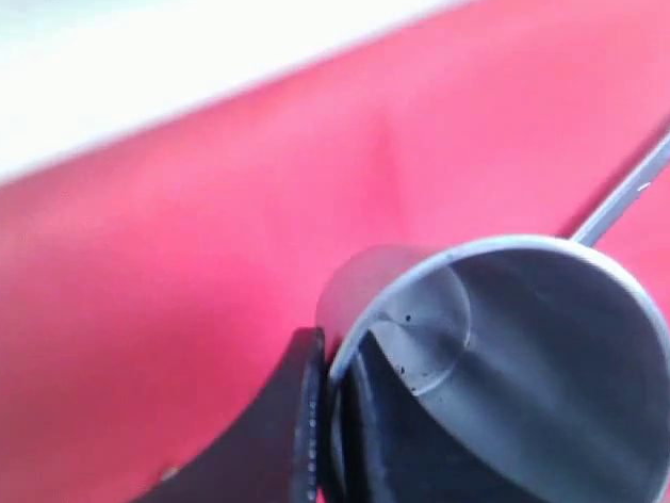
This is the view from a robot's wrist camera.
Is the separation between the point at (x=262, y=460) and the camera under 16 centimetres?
Yep
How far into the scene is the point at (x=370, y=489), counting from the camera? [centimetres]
6.3 centimetres
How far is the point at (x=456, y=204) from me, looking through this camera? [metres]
0.222 metres
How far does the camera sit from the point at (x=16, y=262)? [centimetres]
19.3 centimetres
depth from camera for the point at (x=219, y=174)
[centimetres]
20.0 centimetres
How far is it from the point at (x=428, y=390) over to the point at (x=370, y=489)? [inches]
4.2 inches
